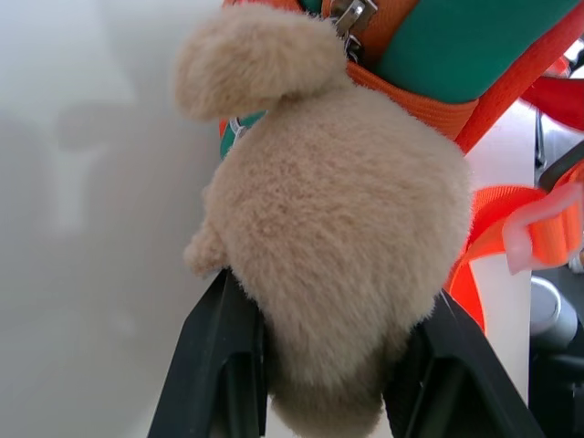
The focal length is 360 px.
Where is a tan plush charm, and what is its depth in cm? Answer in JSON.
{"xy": [338, 228], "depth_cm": 6.1}
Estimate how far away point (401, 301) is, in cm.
6.2
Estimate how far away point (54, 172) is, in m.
0.148
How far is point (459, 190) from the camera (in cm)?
6.5
